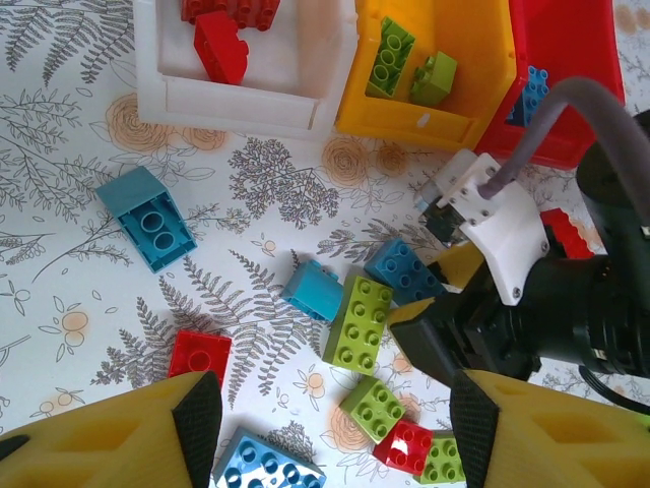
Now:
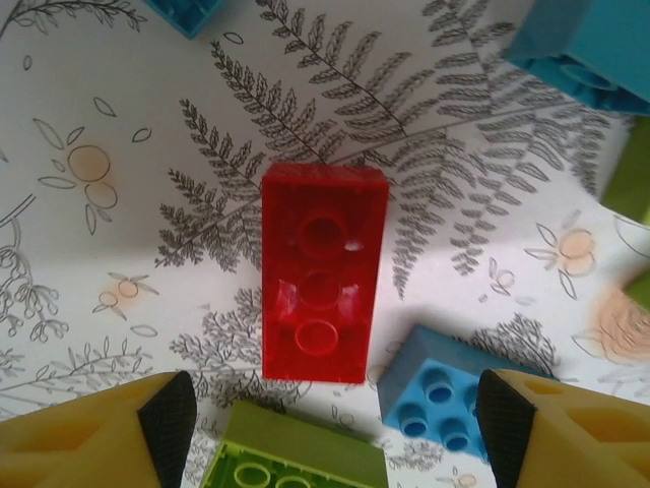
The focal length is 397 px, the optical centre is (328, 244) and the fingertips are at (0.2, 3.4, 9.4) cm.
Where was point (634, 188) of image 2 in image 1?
[334, 354]
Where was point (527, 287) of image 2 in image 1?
[295, 404]
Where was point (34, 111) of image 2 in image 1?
[56, 292]
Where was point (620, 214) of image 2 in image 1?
[331, 366]
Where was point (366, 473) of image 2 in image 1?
out of view
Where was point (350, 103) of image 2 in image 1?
[216, 307]
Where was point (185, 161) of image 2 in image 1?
[130, 325]
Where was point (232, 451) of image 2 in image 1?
out of view
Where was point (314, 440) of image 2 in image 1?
out of view
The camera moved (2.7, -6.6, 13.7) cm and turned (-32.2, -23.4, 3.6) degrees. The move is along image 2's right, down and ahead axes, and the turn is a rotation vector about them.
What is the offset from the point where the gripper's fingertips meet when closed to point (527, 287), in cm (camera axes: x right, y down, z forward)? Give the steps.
Same point in image 1: (295, 404)
Lens distortion: small
Without the rotation = (295, 404) rotated by (32.2, 23.4, -3.6) degrees = (467, 168)
Parallax in y = 168 - 287 = -119 px
Pixels from centre = 168 - 244 = -76 px
Depth = (focal length * move down - pixels from centre * move ahead) / parallax = (397 * (-6.6) - (-76) * 13.7) / (-119) = (-2620.2 - (-1041.2)) / (-119) = -1579 / (-119) = 13.3 cm
Right of the camera = (x - centre x) * depth / focal length = (527 - 328) * 13.3 / 397 = 6.7 cm
Down from the camera = (y - centre y) * depth / focal length = (287 - 244) * 13.3 / 397 = 1.4 cm
Offset = (right, down, depth) - fingertips = (6.7, 1.4, 13.3) - (0.2, 3.4, 9.4) = (6.5, -2.0, 3.9) cm
Between the fingers? no
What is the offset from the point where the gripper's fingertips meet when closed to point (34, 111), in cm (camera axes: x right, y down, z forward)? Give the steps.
Same point in image 1: (56, 292)
Lens distortion: small
Without the rotation = (56, 292) rotated by (32.2, 23.4, -3.6) degrees = (238, 77)
Parallax in x = 238 - 34 = 204 px
Pixels from centre = 238 - 328 = -90 px
Depth = (focal length * move right - pixels from centre * move ahead) / parallax = (397 * 2.7 - (-90) * 13.7) / 204 = (1071.9 - (-1233)) / 204 = 2304.9 / 204 = 11.3 cm
Right of the camera = (x - centre x) * depth / focal length = (34 - 328) * 11.3 / 397 = -8.4 cm
Down from the camera = (y - centre y) * depth / focal length = (111 - 244) * 11.3 / 397 = -3.8 cm
Offset = (right, down, depth) - fingertips = (-8.4, -3.8, 11.3) - (0.2, 3.4, 9.4) = (-8.6, -7.2, 1.9) cm
Between the fingers? no
